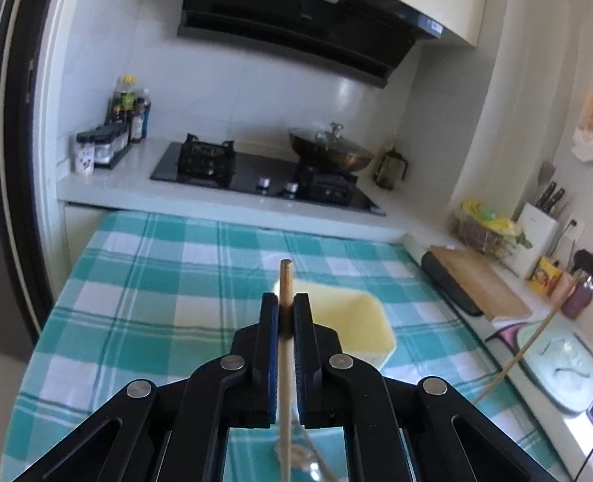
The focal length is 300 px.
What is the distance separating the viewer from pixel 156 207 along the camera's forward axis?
69.1 cm

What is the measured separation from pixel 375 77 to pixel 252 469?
4.340 feet

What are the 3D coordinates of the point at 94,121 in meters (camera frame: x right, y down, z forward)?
(-0.651, -0.380, 0.763)

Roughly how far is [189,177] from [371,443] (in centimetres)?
85.6

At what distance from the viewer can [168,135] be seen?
112.4 centimetres

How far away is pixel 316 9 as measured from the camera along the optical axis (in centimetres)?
83.3

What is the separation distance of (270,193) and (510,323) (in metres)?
0.747

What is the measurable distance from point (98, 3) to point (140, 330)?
81.8 cm

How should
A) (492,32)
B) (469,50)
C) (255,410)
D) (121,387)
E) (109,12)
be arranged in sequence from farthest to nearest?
(469,50) > (492,32) > (109,12) > (121,387) > (255,410)

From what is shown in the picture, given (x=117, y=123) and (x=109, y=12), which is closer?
(x=109, y=12)

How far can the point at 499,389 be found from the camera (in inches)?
18.50

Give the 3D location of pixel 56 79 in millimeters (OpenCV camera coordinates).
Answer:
(-529, -352, 436)

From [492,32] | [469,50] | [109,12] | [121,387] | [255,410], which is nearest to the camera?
[255,410]

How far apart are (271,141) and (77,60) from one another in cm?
86.5

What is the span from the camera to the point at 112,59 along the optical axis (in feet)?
2.457

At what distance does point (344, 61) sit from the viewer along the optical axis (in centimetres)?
105.2

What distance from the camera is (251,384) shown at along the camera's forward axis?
2.96 inches

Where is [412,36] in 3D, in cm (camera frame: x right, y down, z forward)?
(46.3, -78.1, 91.3)

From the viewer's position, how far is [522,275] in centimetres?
86.6

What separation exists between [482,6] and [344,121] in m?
0.841

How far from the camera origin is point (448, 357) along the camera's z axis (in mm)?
539

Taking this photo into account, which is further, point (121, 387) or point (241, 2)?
point (241, 2)
